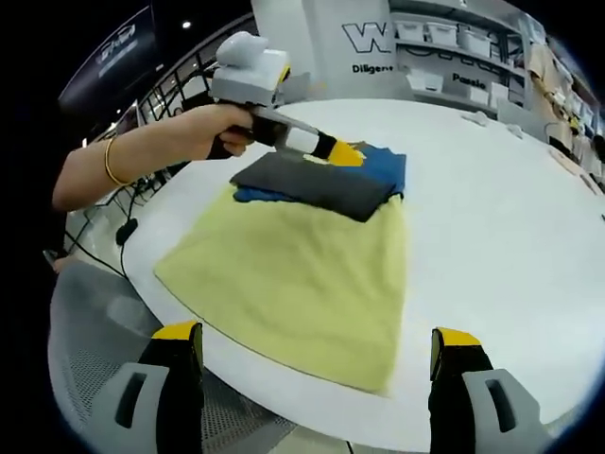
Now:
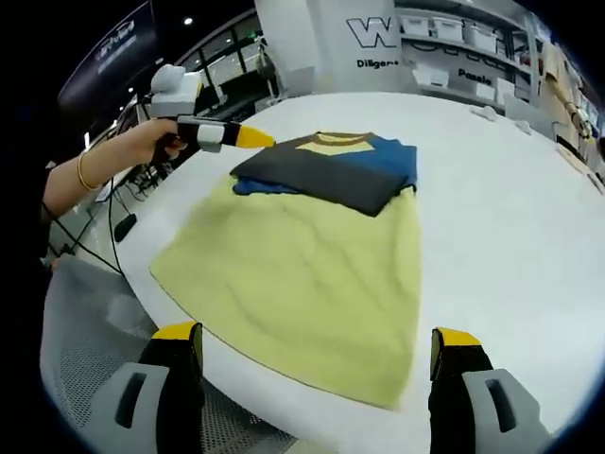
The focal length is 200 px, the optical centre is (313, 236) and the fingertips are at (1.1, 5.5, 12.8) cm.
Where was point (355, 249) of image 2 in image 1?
[347, 253]
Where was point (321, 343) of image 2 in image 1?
[316, 336]
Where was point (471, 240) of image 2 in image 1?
[455, 243]
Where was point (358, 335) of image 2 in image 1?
[349, 328]
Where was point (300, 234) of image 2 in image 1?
[296, 239]
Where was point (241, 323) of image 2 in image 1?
[243, 318]
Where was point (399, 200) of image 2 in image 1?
[387, 208]
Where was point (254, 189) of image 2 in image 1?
[254, 197]
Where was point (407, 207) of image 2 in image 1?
[395, 214]
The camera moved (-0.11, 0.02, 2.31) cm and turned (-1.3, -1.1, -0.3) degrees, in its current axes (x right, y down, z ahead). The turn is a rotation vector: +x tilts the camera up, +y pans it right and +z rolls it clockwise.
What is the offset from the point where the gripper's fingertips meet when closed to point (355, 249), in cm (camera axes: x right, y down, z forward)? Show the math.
Match in image 1: (347, 253)
Lens distortion: small
Corrected for the turn = (347, 253) rotated by (1.3, 1.1, 0.3) degrees = (351, 249)
Shift in x = 351 - 355 = -4 px, too small to triangulate
Depth ≈ 19.9 cm
Right of the camera ≈ 4.3 cm
Down from the camera ≈ 1.2 cm
From the fingertips = (right, down, depth) - fingertips = (4.3, 1.2, 19.9) - (1.1, 5.5, 12.8) = (3.2, -4.3, 7.1) cm
Between the fingers? no
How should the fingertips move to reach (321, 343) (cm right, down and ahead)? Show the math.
Match in image 1: (316, 336)
Lens distortion: too large to triangulate
Depth ≈ 14.5 cm
Right of the camera ≈ 0.6 cm
Down from the camera ≈ 8.6 cm
From the fingertips = (right, down, depth) - fingertips = (0.6, 8.6, 14.5) - (1.1, 5.5, 12.8) = (-0.5, 3.1, 1.7) cm
Between the fingers? no
